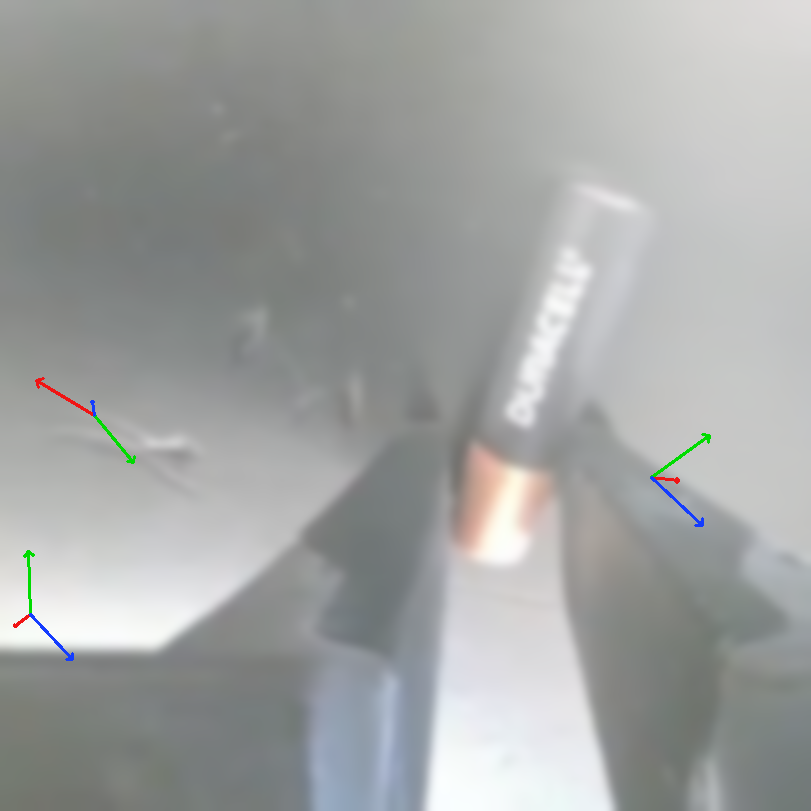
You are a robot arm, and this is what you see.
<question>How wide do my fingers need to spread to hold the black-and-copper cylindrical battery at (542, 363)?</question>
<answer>approximately 10mm</answer>
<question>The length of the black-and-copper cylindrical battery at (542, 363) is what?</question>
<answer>approximately 44mm</answer>
